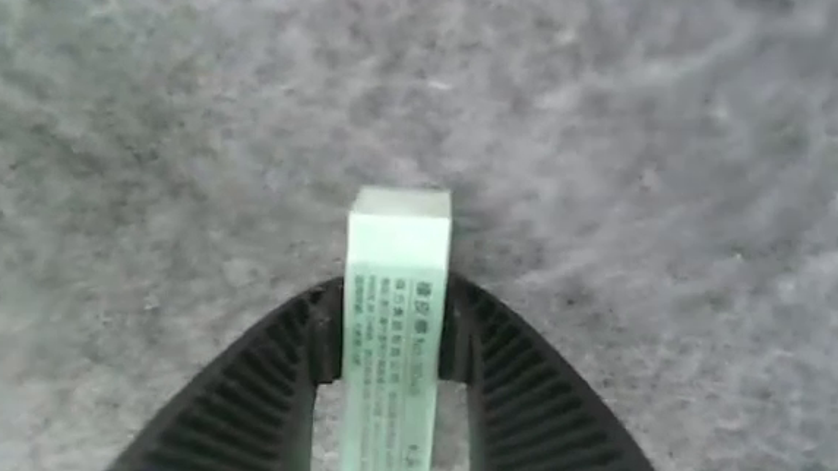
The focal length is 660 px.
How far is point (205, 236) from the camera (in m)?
0.114
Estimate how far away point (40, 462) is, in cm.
13.0
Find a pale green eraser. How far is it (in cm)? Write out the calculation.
Location: (397, 283)
Edge pixels: (342, 355), (438, 362)
Size in pixels = sqrt((438 - 342)**2 + (362 - 355)**2) = 96 px
Physical size ~ 1.7 cm
Depth = focal length * physical size / size in pixels = 660 * 1.7 / 96 = 11.7 cm
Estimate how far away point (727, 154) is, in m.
0.110
